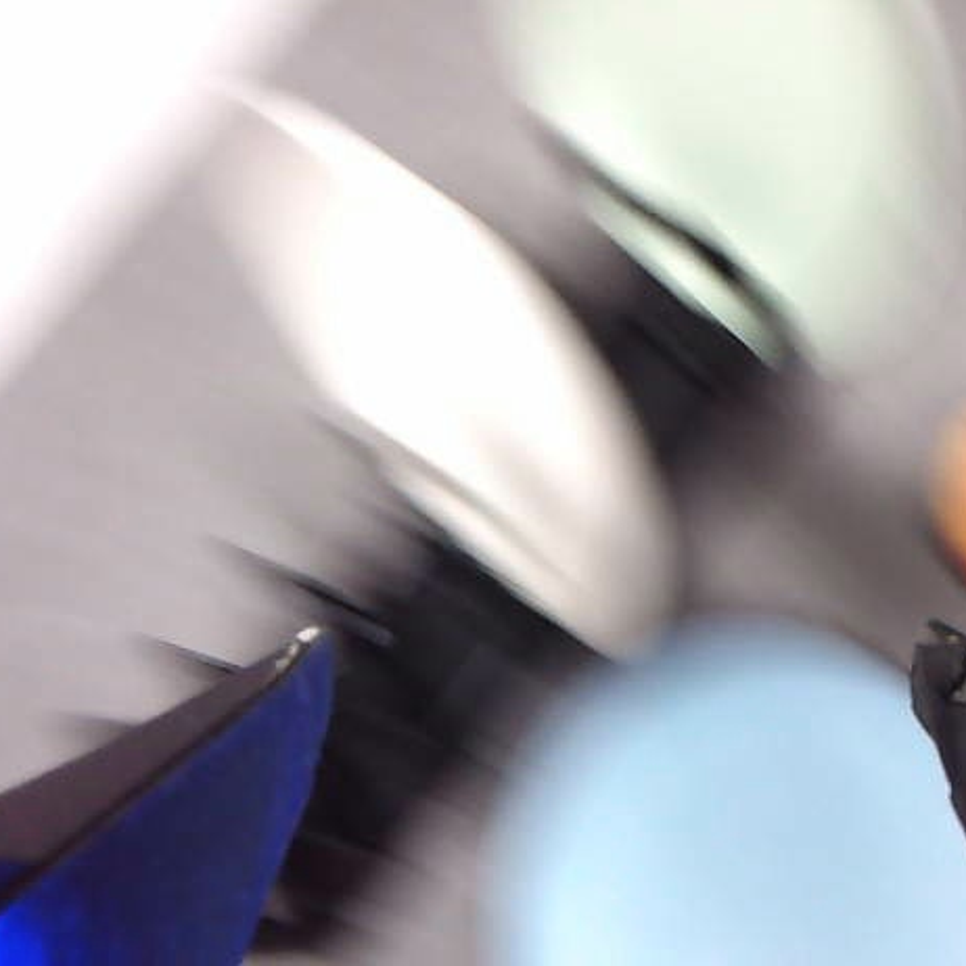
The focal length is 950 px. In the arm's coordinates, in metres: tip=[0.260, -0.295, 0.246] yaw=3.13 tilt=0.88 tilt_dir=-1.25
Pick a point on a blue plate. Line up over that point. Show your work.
Blue plate: pixel (747, 810)
Going straight down, the gripper lands at: (888, 826)
Gap right in the picture ~ -0.050 m
Gap up in the picture ~ 0.007 m
Picture right, in the arm's axes = (cos(yaw), sin(yaw)) = (cos(3.13), sin(3.13)) = (-1.000, 0.012)
Picture up, in the arm's axes = (-sin(yaw), cos(yaw)) = (-0.012, -1.000)
Move = gap right * picture right + gap up * picture up = -0.050 * (-1.000, 0.012) + 0.007 * (-0.012, -1.000) = (0.050, -0.008) m
Goal = tip + move = (0.260, -0.295) + (0.050, -0.008) = (0.310, -0.303) m
Length of the move = sqrt(0.050**2 + (-0.008)**2) = 0.051 m
Lined up before moving (within 0.02 m)? 0.051 >= 0.02, so no
